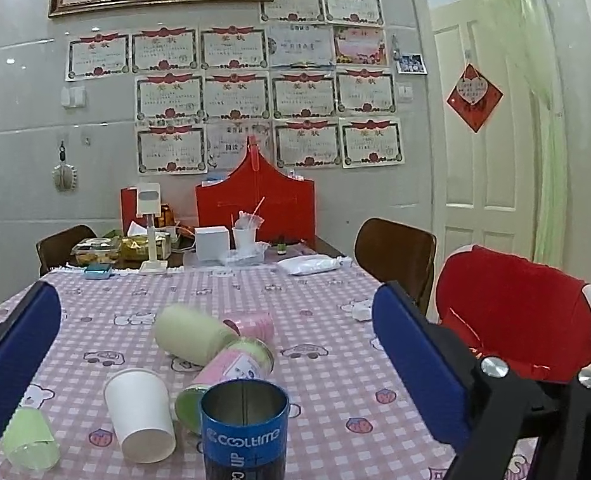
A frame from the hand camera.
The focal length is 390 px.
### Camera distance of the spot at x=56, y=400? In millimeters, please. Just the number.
388

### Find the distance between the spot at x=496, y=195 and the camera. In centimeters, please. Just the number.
218.5

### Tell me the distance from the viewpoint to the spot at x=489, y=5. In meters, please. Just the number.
1.521

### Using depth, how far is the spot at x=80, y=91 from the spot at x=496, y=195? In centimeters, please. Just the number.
230.0

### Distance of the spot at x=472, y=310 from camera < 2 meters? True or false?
true

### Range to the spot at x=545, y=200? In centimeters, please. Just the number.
186.5

